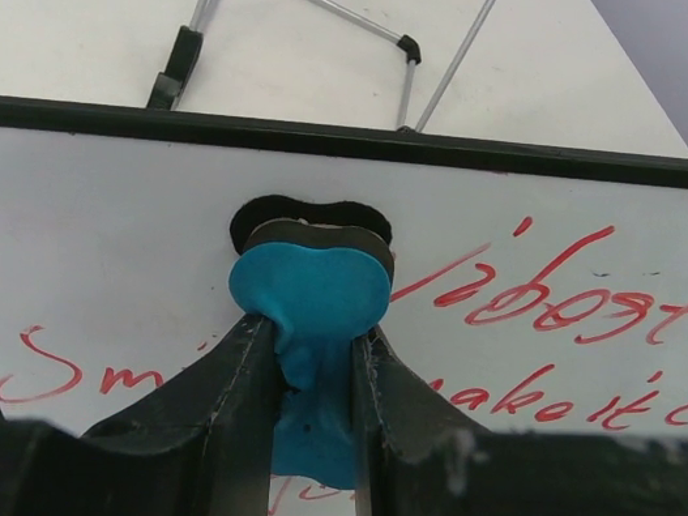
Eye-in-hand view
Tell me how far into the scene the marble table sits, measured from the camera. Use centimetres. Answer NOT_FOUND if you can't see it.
NOT_FOUND
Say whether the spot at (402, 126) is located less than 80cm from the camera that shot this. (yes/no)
yes
